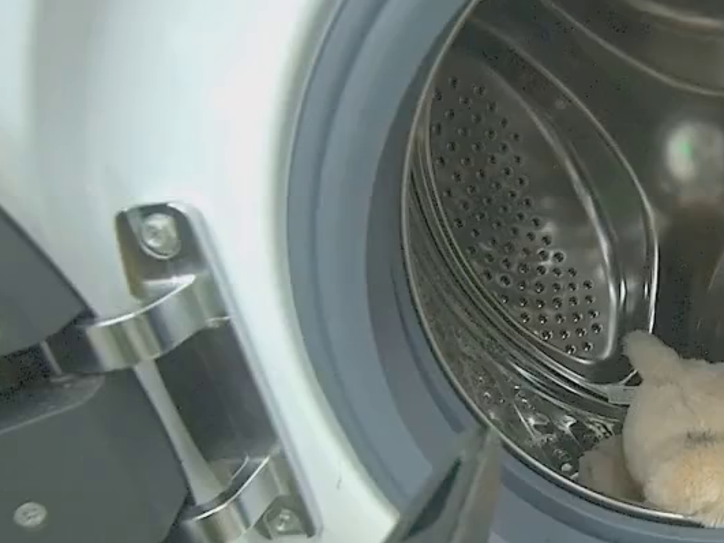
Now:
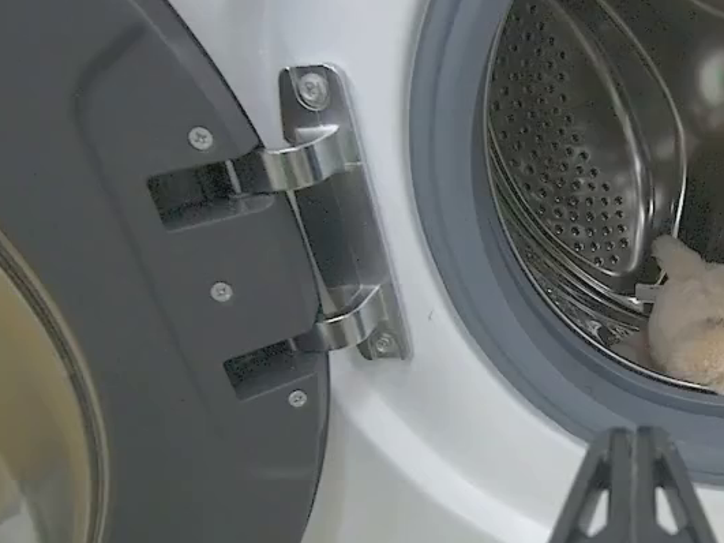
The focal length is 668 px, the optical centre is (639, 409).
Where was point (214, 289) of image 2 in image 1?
[20, 513]
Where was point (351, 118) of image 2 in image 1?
[210, 264]
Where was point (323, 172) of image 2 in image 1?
[177, 336]
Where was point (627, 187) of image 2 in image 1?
[597, 268]
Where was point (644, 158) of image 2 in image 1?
[611, 241]
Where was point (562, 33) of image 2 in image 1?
[514, 113]
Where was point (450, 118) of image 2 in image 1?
[336, 257]
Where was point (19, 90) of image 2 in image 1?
out of view
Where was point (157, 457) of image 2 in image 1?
out of view
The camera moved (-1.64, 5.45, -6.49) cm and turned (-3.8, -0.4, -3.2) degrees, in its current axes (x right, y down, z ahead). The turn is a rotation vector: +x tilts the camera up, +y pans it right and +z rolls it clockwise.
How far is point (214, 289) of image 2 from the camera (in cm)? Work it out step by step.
Match in image 1: (20, 513)
Lens distortion: too large to triangulate
Depth by eye ~ 26.0 cm
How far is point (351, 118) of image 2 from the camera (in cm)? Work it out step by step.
Match in image 1: (210, 264)
Lens distortion: small
With the camera's turn undone = (210, 264) rotated by (3.8, 0.4, 3.2) degrees = (219, 194)
Shift in x = 219 - 351 = -132 px
Pixels from centre = 219 - 639 = -420 px
Depth = (focal length * move right - pixels from centre * move ahead) / shift = (668 * (-1.64) - (-420) * (-6.49)) / (-132) = (-1095.52 - 2725.8) / (-132) = -3821.32 / (-132) = 28.9 cm
